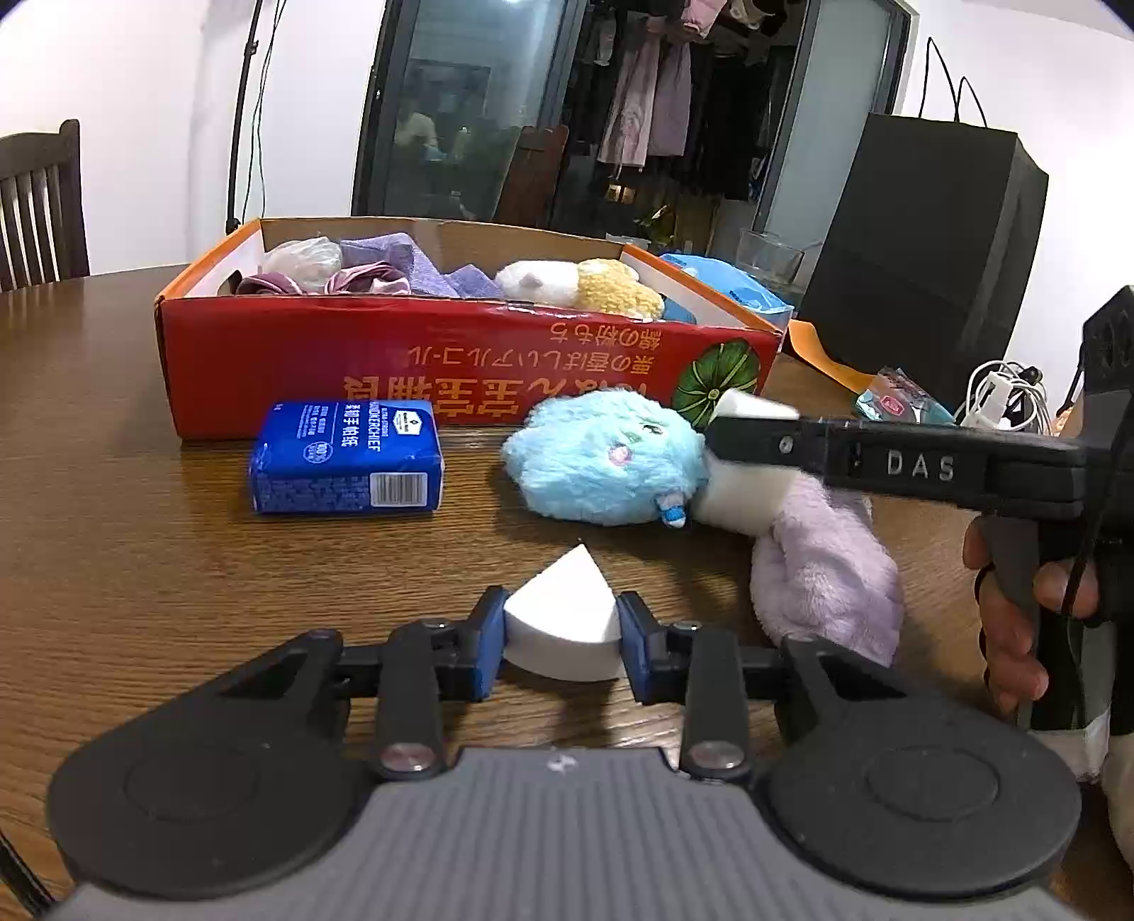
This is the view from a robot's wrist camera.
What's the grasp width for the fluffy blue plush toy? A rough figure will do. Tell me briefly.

Best guess: 3 in.

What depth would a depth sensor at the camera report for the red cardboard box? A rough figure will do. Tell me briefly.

9 in, roughly.

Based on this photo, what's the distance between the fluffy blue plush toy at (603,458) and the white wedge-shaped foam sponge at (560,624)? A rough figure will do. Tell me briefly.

I'd say 3 in.

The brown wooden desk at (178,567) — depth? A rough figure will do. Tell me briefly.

Maybe 6 in.

